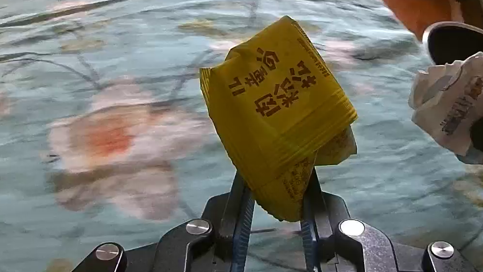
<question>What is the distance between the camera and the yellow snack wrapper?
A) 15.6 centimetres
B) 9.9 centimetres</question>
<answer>B</answer>
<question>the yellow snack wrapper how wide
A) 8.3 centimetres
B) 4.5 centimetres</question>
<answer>B</answer>
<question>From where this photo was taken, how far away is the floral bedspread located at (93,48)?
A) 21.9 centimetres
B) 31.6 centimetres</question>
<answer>A</answer>
